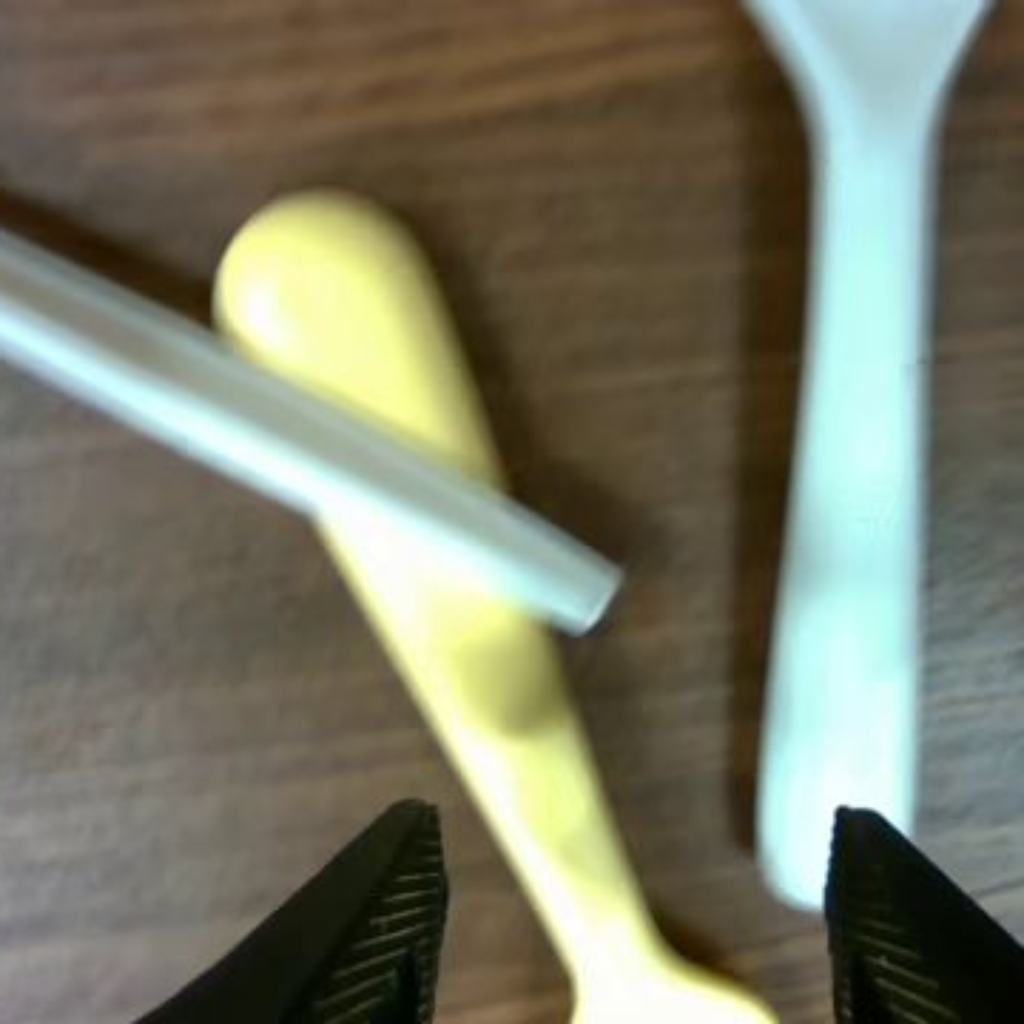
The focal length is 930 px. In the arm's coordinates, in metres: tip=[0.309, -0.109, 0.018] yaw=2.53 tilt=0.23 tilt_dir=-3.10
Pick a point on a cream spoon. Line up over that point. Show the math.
Cream spoon: at (479, 641)
Where the gripper would land: (593, 704)
Offset right in the picture ≈ -0.014 m
Offset up in the picture ≈ 0.015 m
Picture right, in the arm's axes = (cos(yaw), sin(yaw)) = (cos(2.53), sin(2.53)) = (-0.819, 0.574)
Picture up, in the arm's axes = (-sin(yaw), cos(yaw)) = (-0.574, -0.819)
Move = offset right · picture right + offset up · picture up = -0.014 · (-0.819, 0.574) + 0.015 · (-0.574, -0.819) = (0.003, -0.020) m
New position = tip + move = (0.309, -0.109) + (0.003, -0.020) = (0.312, -0.129) m
Length of the move = √(0.003² + (-0.020)²) = 0.02022 m
Lined up before the move (within 0.02 m)? 0.02022 ≥ 0.02, so no
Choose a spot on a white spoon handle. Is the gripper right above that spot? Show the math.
White spoon handle: at (851, 570)
Where the gripper would land: (593, 704)
Offset right in the picture ≈ 0.033 m
Offset up in the picture ≈ 0.019 m
Picture right, in the arm's axes = (cos(yaw), sin(yaw)) = (cos(2.53), sin(2.53)) = (-0.819, 0.574)
Picture up, in the arm's axes = (-sin(yaw), cos(yaw)) = (-0.574, -0.819)
Move = offset right · picture right + offset up · picture up = 0.033 · (-0.819, 0.574) + 0.019 · (-0.574, -0.819) = (-0.038, 0.003) m
New position = tip + move = (0.309, -0.109) + (-0.038, 0.003) = (0.271, -0.106) m
Length of the move = √((-0.038)² + 0.003²) = 0.038 m
Lined up (within 0.02 m)? 0.038 ≥ 0.02, so no
